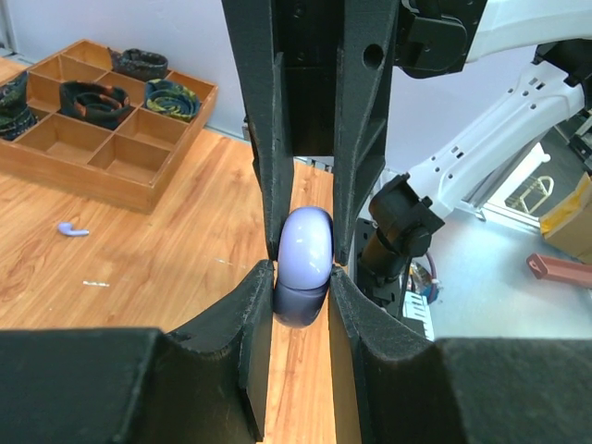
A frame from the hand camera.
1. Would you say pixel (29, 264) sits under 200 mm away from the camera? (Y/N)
N
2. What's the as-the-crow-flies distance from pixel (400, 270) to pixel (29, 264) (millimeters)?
Best guess: 460 mm.
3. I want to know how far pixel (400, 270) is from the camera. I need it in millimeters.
Roughly 525 mm from the viewpoint.
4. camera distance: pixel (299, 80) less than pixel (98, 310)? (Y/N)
Y
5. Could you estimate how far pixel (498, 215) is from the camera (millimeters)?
I'd estimate 815 mm.
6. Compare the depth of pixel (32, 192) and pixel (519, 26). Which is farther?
It would be pixel (32, 192).
